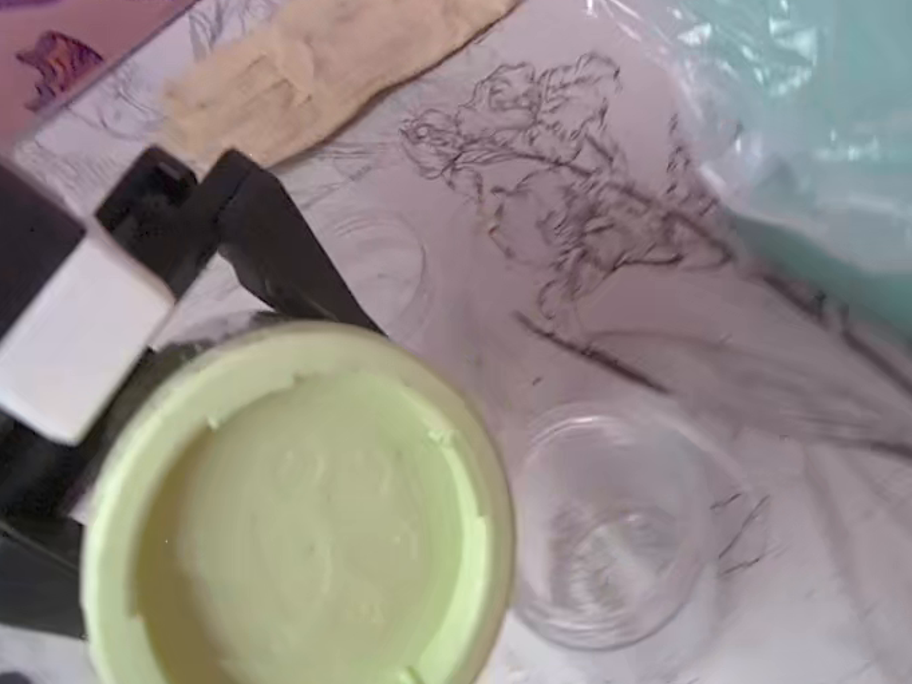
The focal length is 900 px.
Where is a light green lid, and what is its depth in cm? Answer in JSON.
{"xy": [306, 518], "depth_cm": 17.9}
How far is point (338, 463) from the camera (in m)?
0.179
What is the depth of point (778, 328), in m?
0.452
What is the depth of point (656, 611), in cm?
39.8
